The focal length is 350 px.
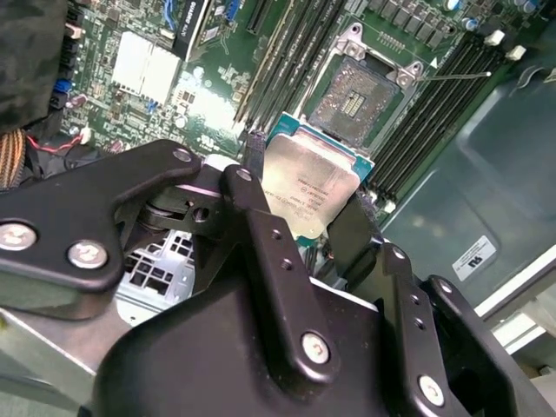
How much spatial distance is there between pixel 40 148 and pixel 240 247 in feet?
0.87

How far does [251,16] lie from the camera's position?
0.24 meters

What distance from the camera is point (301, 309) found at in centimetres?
6.8

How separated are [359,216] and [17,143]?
256 millimetres

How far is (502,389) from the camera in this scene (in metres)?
0.08

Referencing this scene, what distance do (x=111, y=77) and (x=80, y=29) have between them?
0.04 m

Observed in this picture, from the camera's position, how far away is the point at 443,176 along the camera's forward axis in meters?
0.28

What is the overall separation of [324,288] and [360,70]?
22.2 centimetres

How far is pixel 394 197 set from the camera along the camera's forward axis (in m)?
0.32

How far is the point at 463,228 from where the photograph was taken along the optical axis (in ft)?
0.79

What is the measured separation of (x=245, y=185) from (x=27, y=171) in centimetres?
26.6

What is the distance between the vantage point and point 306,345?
0.200 ft

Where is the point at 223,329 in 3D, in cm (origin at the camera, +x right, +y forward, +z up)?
(-1.0, 6.4, -2.3)

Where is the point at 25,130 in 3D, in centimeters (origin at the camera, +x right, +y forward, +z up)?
(-19.3, 26.2, 5.9)

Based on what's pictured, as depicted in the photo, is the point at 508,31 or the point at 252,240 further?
the point at 508,31

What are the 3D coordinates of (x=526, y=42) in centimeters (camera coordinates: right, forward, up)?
(18.3, 24.9, 12.1)

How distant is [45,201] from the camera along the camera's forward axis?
66 mm

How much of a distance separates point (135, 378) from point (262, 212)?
5.1 cm

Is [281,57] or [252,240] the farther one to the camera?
[281,57]

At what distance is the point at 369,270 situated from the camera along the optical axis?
0.388ft

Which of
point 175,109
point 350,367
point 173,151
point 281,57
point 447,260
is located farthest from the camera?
point 175,109

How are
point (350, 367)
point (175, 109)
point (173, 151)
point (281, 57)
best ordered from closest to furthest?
point (350, 367)
point (173, 151)
point (281, 57)
point (175, 109)

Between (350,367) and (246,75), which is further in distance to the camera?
(246,75)
